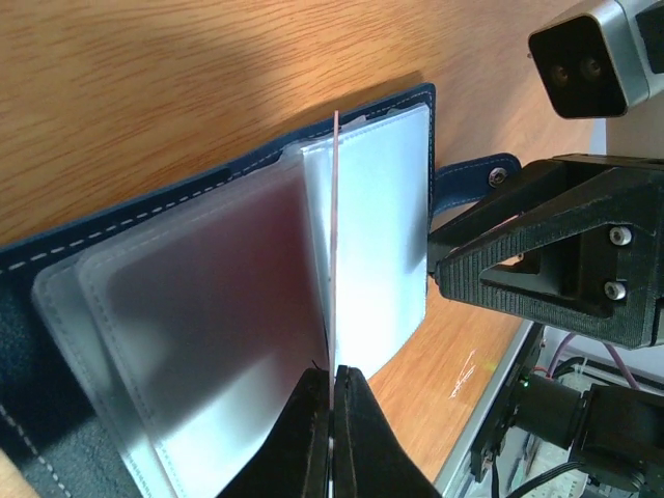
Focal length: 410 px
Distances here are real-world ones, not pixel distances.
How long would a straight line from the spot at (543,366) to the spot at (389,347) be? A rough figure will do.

Straight line: 18 inches.

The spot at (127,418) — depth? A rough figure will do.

The camera is 3 inches from the spot at (127,418).

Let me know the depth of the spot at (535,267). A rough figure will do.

Approximately 7 inches.

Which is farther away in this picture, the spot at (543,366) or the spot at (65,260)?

The farther one is the spot at (543,366).

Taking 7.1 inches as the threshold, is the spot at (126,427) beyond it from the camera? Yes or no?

no

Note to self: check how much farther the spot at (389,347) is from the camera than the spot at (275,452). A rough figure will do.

The spot at (389,347) is farther by 4 inches.

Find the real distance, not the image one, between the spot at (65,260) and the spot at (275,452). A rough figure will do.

approx 2 inches

